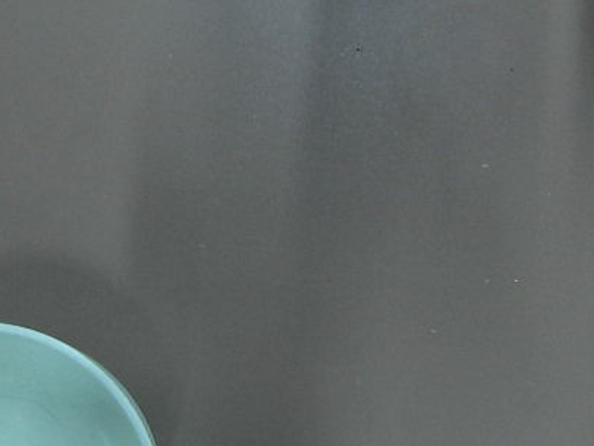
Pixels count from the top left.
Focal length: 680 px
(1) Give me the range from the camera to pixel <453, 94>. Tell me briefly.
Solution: 30.7 centimetres or so.
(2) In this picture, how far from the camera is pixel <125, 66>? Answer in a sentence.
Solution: Its depth is about 31.2 centimetres.
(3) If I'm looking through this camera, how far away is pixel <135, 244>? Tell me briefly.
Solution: Around 30.3 centimetres.
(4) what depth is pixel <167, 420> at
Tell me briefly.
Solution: Maybe 29.4 centimetres.
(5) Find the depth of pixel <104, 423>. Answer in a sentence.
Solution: It's 27.8 centimetres away.
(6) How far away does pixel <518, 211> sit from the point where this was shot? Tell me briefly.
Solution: 30.1 centimetres.
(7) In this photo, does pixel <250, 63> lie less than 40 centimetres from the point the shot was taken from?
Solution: Yes
